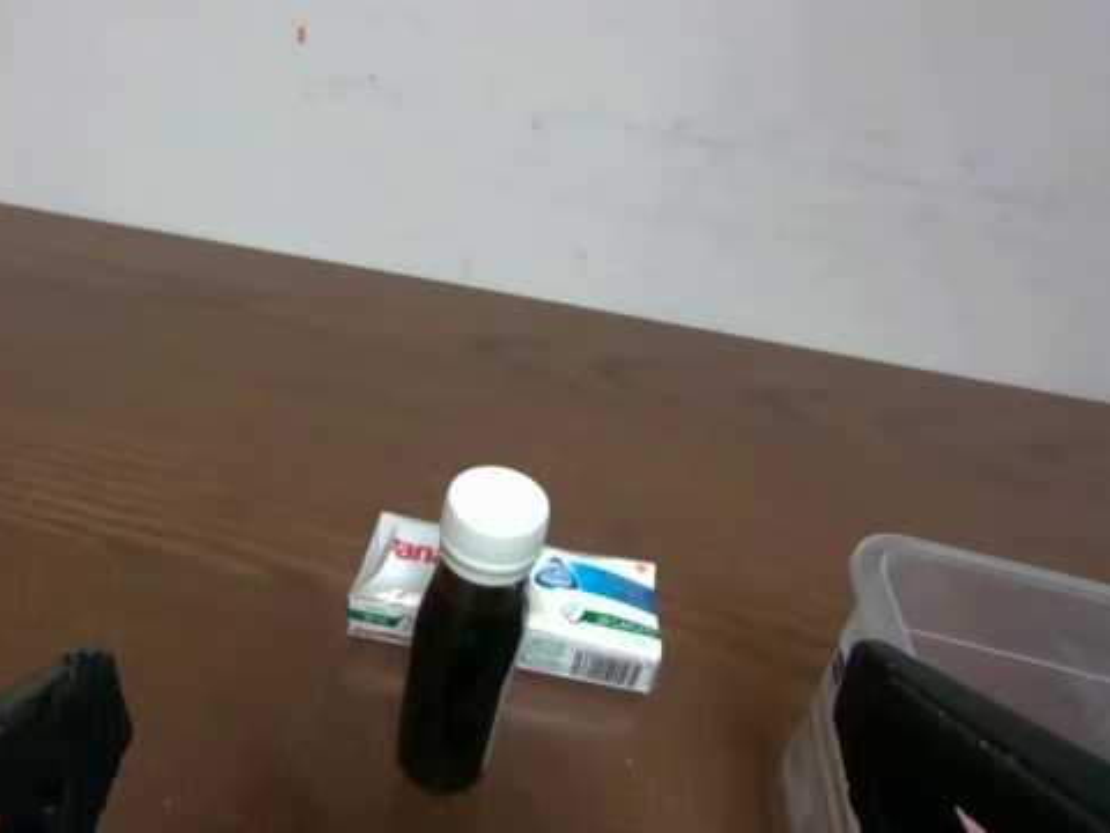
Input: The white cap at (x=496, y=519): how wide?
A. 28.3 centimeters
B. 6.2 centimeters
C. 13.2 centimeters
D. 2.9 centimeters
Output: D.
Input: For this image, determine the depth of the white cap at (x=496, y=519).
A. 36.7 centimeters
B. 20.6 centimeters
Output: B.
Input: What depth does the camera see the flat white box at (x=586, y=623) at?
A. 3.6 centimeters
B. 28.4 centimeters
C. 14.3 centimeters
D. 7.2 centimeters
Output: B.
